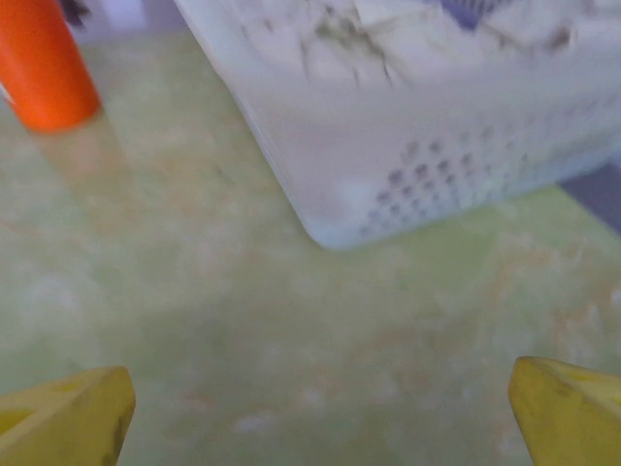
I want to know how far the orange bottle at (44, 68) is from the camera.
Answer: Maybe 8.8 in.
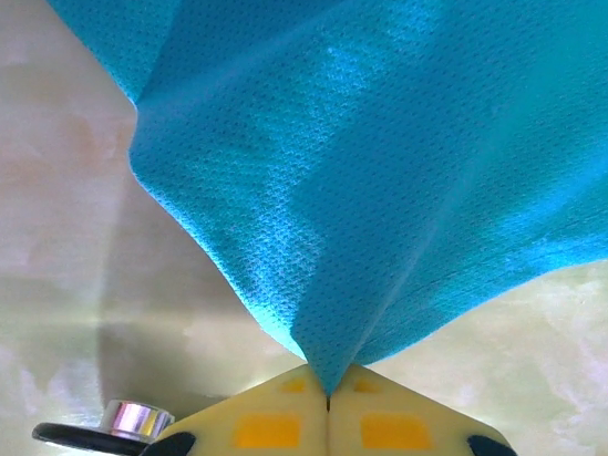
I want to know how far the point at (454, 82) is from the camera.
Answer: Maybe 3.3 in.
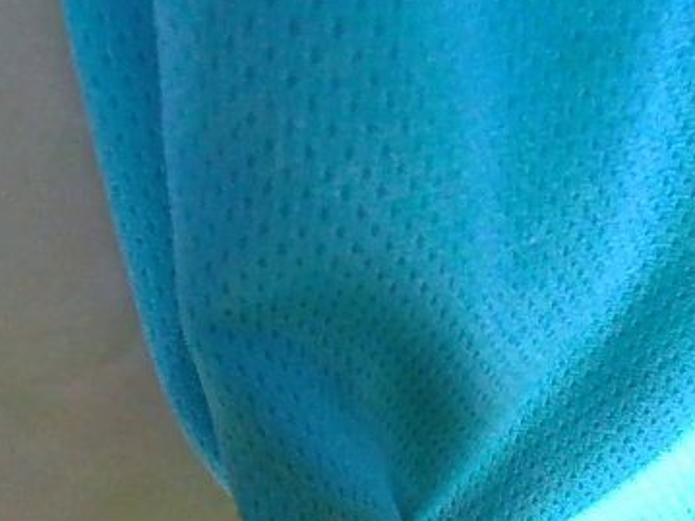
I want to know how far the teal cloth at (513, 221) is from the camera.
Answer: Maybe 3.1 in.
